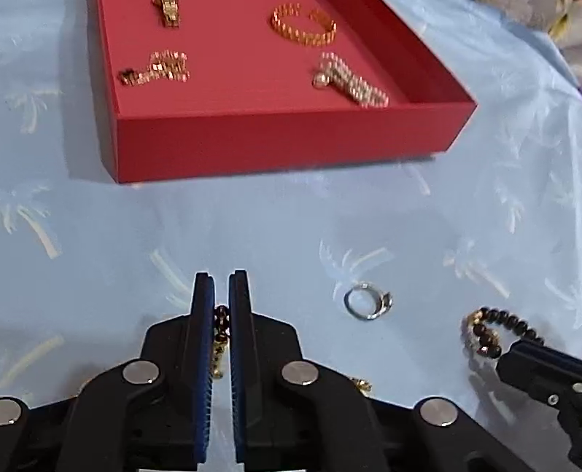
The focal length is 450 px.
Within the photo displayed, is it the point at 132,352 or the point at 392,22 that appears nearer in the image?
the point at 132,352

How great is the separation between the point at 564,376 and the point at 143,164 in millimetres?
238

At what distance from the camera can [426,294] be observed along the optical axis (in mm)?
246

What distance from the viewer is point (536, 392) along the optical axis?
0.619 ft

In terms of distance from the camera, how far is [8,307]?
0.533 ft

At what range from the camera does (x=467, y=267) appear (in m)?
0.271

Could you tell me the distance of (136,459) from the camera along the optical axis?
0.069 meters

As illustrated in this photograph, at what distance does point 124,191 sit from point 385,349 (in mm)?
157

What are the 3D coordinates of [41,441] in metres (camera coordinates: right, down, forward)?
(-0.041, 0.038, 0.064)

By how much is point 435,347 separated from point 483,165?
0.635ft

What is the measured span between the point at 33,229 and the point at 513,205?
0.336 meters

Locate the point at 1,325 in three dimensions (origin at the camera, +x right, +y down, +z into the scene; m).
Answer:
(-0.118, 0.042, 0.156)

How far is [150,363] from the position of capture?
0.080m

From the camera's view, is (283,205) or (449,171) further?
(449,171)

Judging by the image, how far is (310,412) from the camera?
7.6 centimetres

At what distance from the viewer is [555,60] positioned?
1.863 feet

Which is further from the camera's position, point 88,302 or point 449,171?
point 449,171

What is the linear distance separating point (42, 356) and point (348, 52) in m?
0.337

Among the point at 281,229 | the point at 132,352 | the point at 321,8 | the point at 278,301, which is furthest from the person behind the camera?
the point at 321,8

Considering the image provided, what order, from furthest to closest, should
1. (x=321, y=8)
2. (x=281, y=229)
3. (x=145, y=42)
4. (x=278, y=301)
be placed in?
1. (x=321, y=8)
2. (x=145, y=42)
3. (x=281, y=229)
4. (x=278, y=301)

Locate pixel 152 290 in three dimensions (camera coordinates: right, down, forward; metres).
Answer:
(-0.061, 0.026, 0.194)

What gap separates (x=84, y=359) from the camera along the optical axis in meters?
0.163

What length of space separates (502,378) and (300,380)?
0.178m
